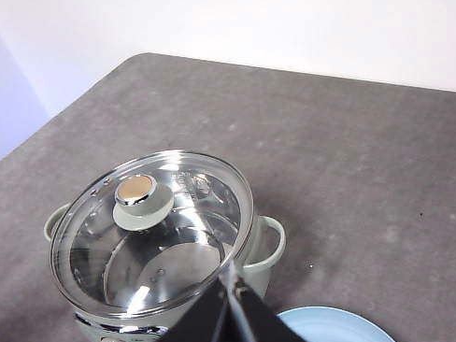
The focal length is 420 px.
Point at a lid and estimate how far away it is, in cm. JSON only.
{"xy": [186, 206], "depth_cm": 56.9}
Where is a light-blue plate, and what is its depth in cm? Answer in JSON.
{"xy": [341, 334], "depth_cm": 47.9}
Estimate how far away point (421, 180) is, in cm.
61.3
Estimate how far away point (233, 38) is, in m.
0.92
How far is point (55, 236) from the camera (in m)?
0.51
